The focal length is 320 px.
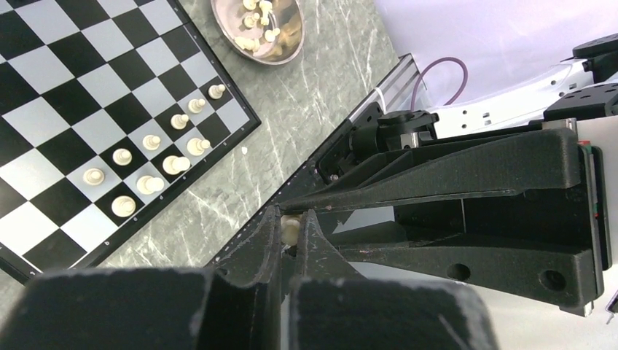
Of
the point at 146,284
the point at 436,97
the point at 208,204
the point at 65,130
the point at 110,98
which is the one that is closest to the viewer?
the point at 146,284

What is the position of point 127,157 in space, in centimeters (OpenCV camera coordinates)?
(-17.4, -1.8, 30.1)

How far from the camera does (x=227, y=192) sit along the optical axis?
39.2 centimetres

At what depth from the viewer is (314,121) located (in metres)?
0.49

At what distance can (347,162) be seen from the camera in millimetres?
520

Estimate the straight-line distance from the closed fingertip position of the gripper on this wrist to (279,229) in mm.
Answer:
38

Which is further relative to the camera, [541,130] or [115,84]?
[115,84]

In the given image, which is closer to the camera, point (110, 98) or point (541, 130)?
point (541, 130)

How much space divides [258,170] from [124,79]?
18.4 cm

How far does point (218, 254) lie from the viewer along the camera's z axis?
380mm

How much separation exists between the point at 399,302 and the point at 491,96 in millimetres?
466

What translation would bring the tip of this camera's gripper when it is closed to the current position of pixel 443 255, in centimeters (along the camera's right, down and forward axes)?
(6.5, 1.7, -1.3)

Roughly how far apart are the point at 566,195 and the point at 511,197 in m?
0.02

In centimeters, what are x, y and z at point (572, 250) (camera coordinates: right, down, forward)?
(9.9, 2.7, 11.6)

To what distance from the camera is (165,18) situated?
13.31 inches

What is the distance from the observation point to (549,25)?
1.681 feet

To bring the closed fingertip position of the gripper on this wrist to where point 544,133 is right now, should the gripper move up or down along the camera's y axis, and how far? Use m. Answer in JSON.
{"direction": "up", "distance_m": 0.033}

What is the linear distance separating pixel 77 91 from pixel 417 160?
0.985 ft

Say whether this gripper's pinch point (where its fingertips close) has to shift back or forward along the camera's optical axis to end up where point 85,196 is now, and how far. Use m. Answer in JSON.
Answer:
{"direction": "forward", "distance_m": 0.133}

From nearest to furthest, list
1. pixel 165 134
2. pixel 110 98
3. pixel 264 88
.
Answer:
pixel 110 98 → pixel 165 134 → pixel 264 88

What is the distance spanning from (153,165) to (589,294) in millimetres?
338

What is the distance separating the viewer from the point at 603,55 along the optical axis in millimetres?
375

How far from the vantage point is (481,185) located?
0.418ft

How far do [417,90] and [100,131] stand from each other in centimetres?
62.2

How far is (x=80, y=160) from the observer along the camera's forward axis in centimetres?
28.2

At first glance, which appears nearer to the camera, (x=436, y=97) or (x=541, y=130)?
(x=541, y=130)

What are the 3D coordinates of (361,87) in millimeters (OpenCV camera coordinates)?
(99, -165, 579)
